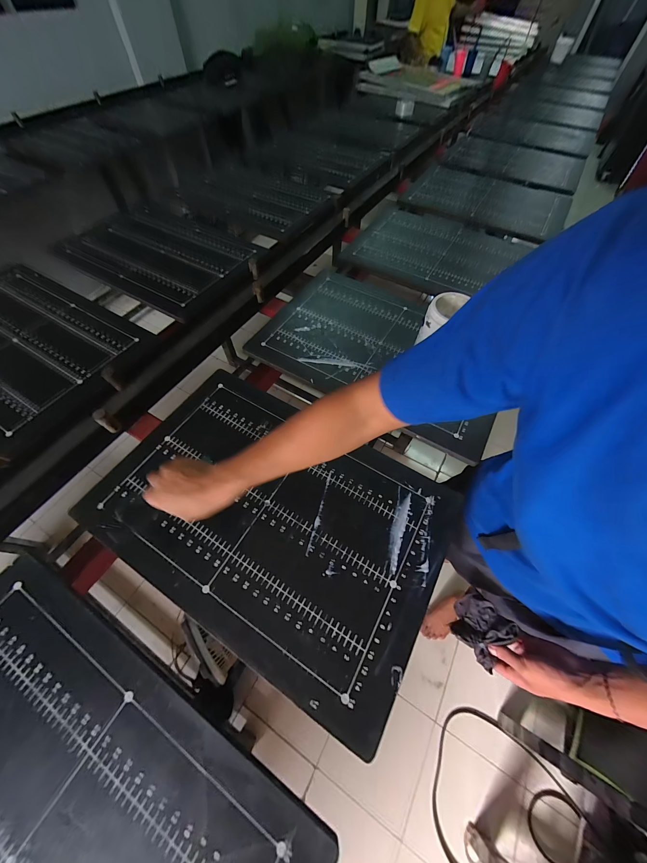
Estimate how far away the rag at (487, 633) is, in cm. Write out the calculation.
Edges: (461, 596), (515, 642)
True size ≈ 12.8 cm
Apparent size = √((515 - 461)² + (642 - 596)²) = 71 px
Focal length ≈ 280 px
Distance from the camera = focal length · true size / apparent size = 280 · 12.8 / 71 = 50.5 cm
